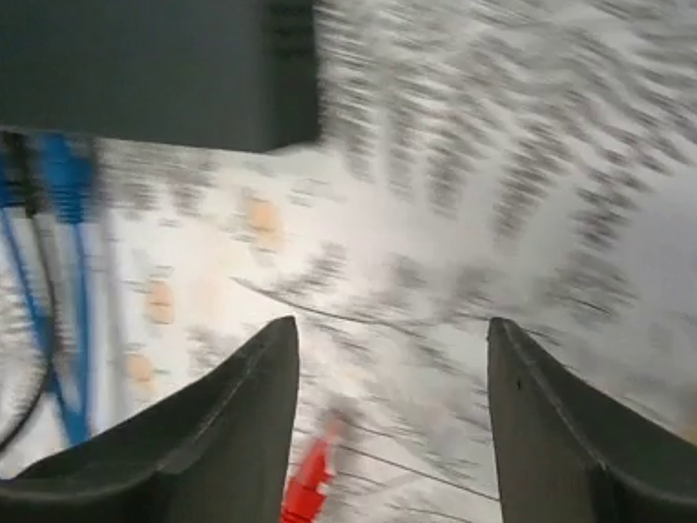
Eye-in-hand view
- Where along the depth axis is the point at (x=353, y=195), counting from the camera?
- ~19.4 centimetres
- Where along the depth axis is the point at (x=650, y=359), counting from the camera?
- ~16.0 centimetres
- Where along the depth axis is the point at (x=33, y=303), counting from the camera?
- ~28.8 centimetres
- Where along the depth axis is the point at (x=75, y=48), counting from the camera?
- ~20.5 centimetres
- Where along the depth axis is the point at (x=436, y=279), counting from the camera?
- ~18.6 centimetres
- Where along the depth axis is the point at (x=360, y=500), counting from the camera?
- ~22.7 centimetres
